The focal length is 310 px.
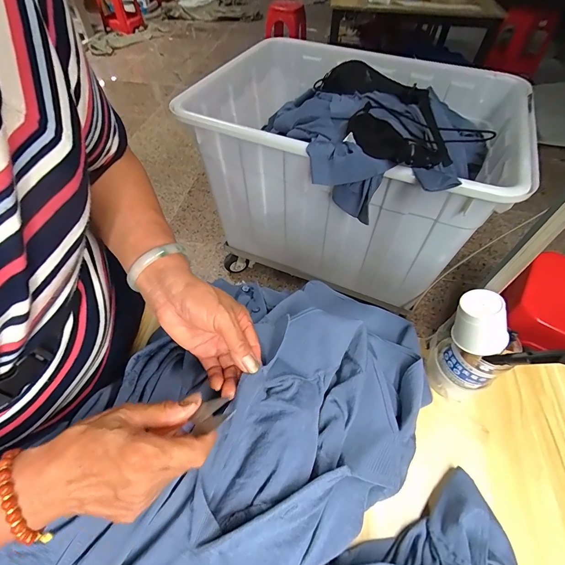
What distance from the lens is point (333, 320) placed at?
1.339ft

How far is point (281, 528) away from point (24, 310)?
0.283m

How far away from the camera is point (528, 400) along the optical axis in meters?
0.463

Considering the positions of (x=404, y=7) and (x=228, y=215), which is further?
(x=404, y=7)

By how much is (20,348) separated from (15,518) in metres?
0.117

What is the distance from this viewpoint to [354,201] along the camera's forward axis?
2.566ft

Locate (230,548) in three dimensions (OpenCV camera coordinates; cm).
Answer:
(-4.5, 23.0, 27.0)

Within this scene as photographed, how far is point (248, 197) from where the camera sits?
3.416 feet

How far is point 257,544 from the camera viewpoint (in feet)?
0.910

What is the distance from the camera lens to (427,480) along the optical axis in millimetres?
407

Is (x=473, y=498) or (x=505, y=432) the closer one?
(x=473, y=498)

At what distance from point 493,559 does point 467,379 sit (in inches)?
7.40

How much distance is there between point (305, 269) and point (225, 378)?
0.924 metres

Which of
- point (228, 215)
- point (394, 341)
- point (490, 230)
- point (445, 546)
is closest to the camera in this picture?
point (445, 546)

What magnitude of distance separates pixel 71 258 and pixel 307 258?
94.9 cm

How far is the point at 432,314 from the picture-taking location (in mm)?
1385

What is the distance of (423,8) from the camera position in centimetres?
185.1

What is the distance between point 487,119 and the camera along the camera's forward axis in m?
1.145

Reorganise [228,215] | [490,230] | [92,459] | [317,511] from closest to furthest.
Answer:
[92,459] → [317,511] → [228,215] → [490,230]

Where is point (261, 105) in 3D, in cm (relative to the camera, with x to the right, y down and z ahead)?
(-8.1, -69.0, 122.4)

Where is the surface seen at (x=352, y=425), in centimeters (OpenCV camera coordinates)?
(7.9, 16.3, 35.6)

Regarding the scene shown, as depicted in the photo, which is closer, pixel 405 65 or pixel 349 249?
pixel 349 249

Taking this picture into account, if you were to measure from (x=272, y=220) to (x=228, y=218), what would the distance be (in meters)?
0.235
